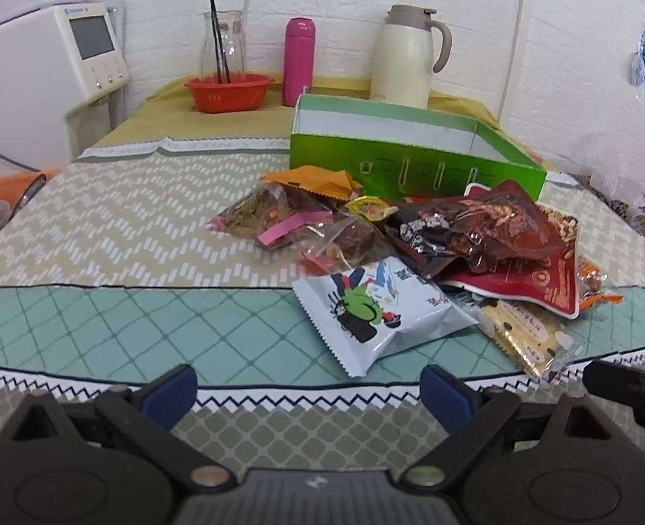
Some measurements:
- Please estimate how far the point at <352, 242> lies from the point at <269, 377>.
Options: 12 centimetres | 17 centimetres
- 12 centimetres
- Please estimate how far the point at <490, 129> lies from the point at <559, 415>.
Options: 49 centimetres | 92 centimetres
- 49 centimetres
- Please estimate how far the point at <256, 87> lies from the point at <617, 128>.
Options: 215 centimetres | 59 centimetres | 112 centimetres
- 112 centimetres
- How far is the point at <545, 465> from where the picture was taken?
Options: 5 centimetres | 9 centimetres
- 5 centimetres
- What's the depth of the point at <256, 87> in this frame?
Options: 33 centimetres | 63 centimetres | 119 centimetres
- 63 centimetres
